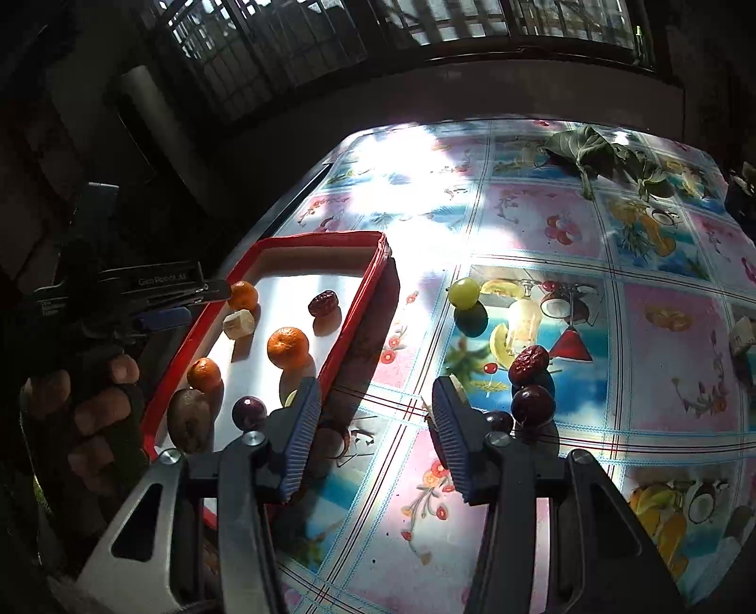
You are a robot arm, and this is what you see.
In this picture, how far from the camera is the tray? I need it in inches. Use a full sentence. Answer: From where the picture was taken, the tray is about 13.3 inches away.
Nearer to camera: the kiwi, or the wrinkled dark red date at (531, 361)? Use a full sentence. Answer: Looking at the kiwi and the wrinkled dark red date at (531, 361), the camera sits closer to the wrinkled dark red date.
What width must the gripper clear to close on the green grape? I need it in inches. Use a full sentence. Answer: From the image, the width of the green grape is estimated at 0.9 inches.
